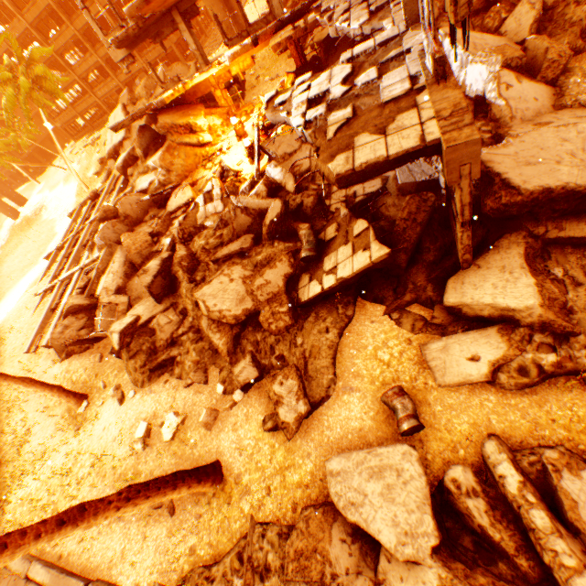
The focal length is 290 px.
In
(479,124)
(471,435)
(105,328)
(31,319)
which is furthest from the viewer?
(31,319)

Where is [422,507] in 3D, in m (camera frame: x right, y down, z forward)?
(2.10, 3.48, 4.75)

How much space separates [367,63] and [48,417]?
1776cm

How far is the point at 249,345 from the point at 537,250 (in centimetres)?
732

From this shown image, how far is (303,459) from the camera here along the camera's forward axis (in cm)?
662

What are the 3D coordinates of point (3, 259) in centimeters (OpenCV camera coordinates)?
(-4247, -490, 4294)

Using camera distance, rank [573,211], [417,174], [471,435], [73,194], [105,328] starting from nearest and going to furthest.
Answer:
[471,435] → [573,211] → [417,174] → [105,328] → [73,194]

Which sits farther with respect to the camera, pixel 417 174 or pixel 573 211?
pixel 417 174

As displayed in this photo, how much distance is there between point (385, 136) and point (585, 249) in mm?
4911

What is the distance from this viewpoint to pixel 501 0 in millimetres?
10859

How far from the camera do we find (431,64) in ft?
16.7

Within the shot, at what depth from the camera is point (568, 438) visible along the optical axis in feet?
17.0

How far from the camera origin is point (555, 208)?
586cm

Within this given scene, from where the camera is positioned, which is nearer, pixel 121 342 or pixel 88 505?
pixel 88 505

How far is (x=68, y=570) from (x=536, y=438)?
38.9 feet

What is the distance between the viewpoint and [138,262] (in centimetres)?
1422

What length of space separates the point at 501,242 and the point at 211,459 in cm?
868

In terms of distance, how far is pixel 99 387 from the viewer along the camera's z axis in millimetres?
12039

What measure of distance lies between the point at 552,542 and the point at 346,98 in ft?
27.5

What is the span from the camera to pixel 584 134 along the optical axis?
6219 millimetres

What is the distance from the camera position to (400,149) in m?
4.65

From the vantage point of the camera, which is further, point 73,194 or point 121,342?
point 73,194

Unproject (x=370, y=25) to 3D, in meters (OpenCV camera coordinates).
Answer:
(2.16, -7.49, 8.20)
